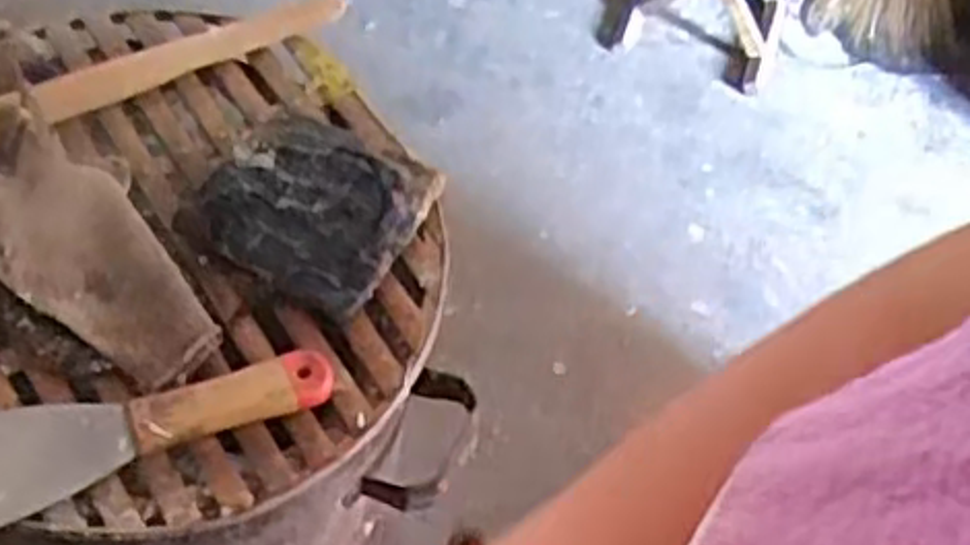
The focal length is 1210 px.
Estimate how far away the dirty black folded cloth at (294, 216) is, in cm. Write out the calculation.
Edges: (214, 164), (388, 274)
Actual size ≈ 12.6 cm
Size in the image = √((388 - 214)² + (274 - 164)²) = 206 px
Distance = focal length · actual size / size in the image = 1210 · 12.6 / 206 = 74.0 cm
